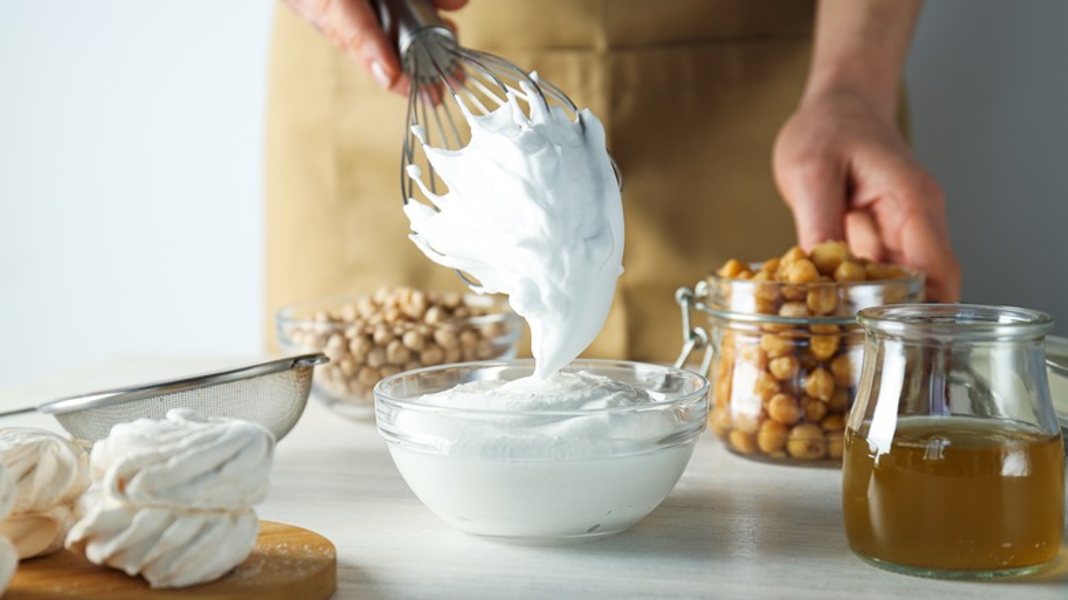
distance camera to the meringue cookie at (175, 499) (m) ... 0.650
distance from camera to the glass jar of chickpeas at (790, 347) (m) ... 0.845
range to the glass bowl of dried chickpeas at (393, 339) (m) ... 0.950
